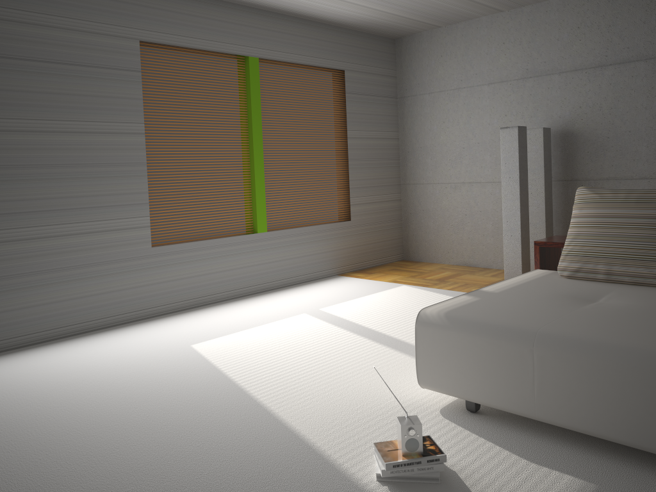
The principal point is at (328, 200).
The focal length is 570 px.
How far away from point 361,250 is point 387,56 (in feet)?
8.90

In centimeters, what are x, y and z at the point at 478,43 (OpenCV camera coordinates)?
(189, -196, 708)

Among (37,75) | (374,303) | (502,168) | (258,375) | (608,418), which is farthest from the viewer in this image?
(502,168)

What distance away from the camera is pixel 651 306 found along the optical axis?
297cm

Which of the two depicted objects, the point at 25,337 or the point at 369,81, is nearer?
the point at 25,337

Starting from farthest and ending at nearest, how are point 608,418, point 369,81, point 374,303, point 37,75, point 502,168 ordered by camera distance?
point 369,81, point 502,168, point 374,303, point 37,75, point 608,418

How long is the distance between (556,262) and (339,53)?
13.0 ft

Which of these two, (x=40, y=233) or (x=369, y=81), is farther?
(x=369, y=81)

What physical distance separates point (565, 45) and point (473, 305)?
435 centimetres

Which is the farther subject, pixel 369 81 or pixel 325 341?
pixel 369 81

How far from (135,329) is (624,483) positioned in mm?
3934

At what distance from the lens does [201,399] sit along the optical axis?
332 centimetres

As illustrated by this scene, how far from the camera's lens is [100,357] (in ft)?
13.8

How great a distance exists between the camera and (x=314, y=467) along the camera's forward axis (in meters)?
2.49

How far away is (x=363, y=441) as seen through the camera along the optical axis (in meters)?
2.72

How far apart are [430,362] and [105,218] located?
3291 mm

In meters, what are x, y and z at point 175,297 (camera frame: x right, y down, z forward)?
(-1.49, 0.94, 5.52)

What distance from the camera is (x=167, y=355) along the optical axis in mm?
4188

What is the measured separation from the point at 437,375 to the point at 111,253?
3289mm

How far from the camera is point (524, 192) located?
5897 mm

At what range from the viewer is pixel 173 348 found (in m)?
4.36

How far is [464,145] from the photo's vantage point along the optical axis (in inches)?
288

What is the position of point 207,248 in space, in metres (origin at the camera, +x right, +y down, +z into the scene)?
(-1.23, 0.49, 5.78)
